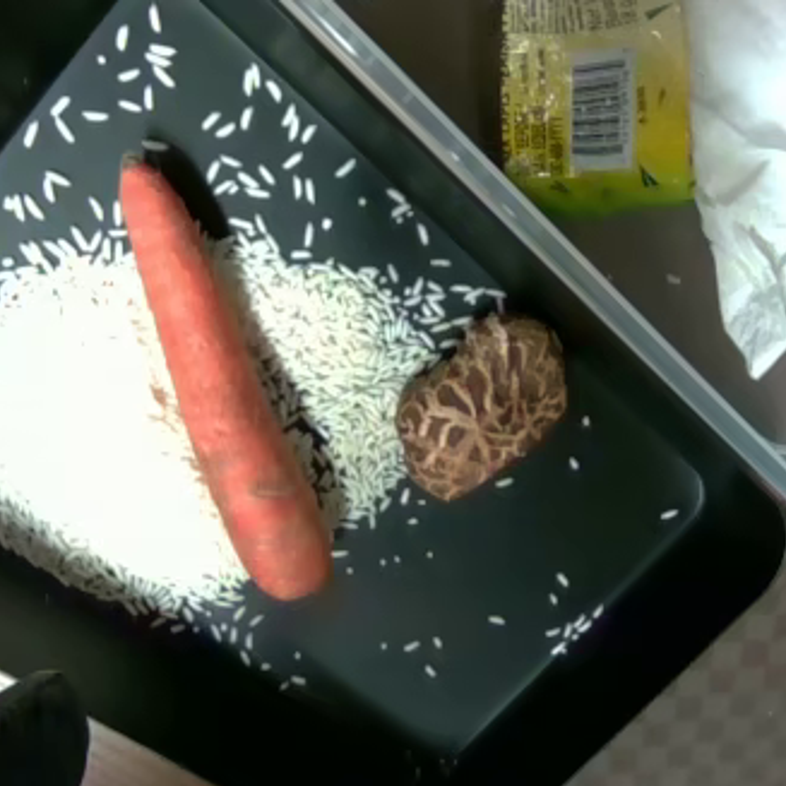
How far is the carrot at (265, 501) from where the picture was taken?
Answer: About 0.230 m.
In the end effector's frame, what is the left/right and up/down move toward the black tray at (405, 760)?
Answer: Roughly 0.019 m to the left and 0.180 m down.
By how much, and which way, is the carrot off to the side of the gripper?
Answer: For the carrot: 0.055 m to the left.
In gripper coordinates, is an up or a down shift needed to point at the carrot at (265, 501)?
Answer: For pointing at the carrot at (265, 501), the required vertical shift in the gripper's frame is down.
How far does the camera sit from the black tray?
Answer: Estimated at 0.309 m.
